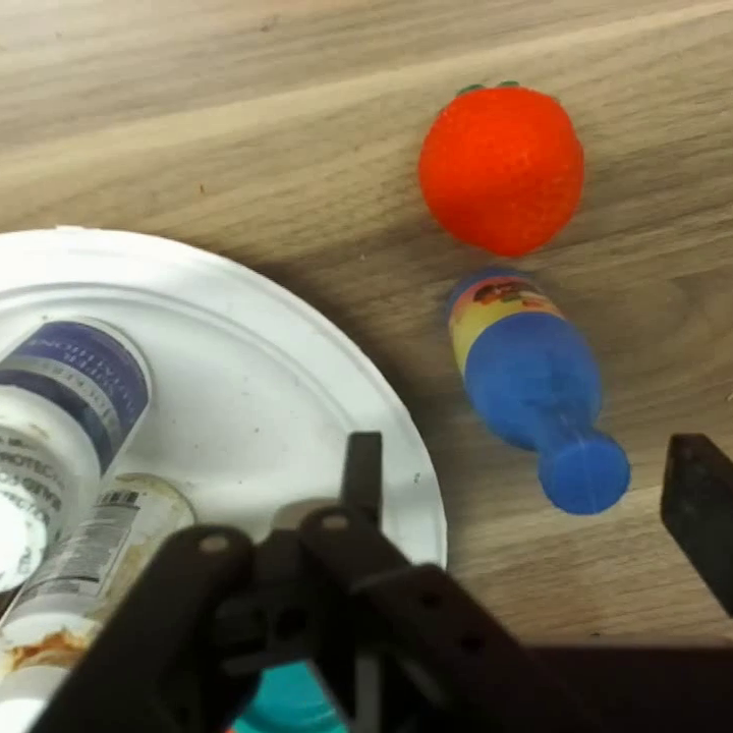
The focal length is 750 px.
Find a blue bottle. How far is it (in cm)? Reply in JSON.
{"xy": [537, 378], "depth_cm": 16.8}
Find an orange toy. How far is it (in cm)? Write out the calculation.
Pixel: (501, 172)
Opposite edges: (472, 246), (534, 90)
Apparent size = sqrt((534 - 472)^2 + (246 - 90)^2) = 168 px
Physical size ≈ 4.3 cm
Distance = focal length * physical size / apparent size = 750 * 4.3 / 168 = 19.2 cm
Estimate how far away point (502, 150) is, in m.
0.187
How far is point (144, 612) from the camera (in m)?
0.098
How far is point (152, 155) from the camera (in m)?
0.223
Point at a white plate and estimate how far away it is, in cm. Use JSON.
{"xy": [245, 367], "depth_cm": 24.4}
